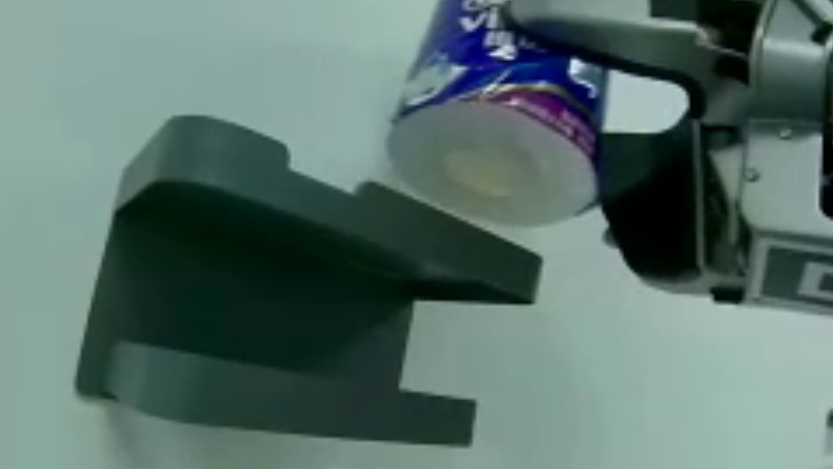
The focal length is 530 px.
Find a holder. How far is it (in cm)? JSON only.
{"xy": [274, 278], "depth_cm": 25.3}
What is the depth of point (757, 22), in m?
0.172
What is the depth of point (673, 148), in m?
0.248
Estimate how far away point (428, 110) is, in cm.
21.8
